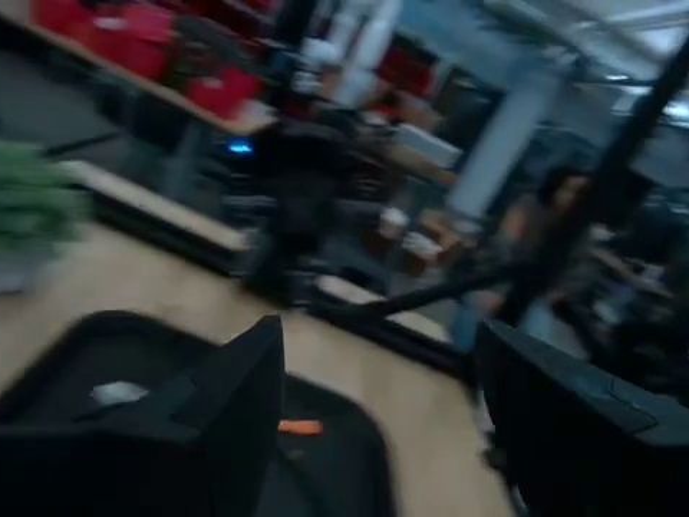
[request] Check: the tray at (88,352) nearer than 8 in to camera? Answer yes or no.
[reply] No.
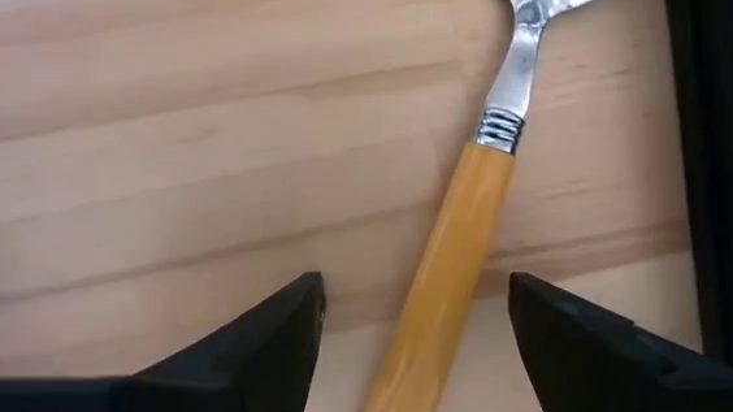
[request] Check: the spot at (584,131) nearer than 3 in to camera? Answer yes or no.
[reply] No.
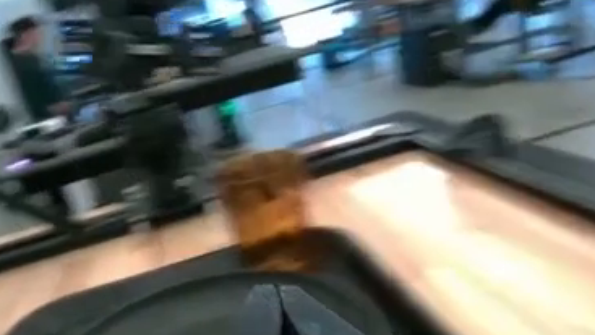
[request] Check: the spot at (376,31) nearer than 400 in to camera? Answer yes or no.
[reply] Yes.
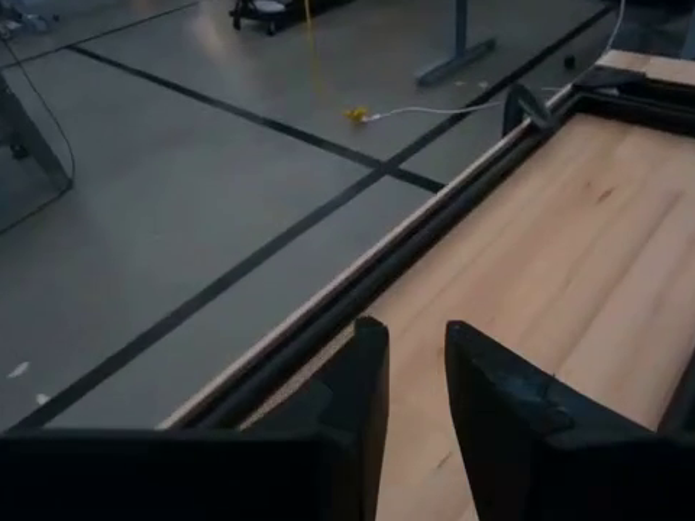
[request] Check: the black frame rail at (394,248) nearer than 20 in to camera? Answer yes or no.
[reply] Yes.
